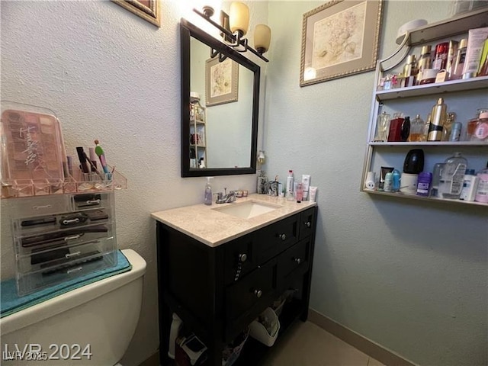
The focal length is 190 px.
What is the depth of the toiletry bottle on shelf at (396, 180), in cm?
98.2
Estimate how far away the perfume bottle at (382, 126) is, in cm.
102.7
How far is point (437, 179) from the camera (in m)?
0.901
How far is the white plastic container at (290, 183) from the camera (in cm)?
141.4
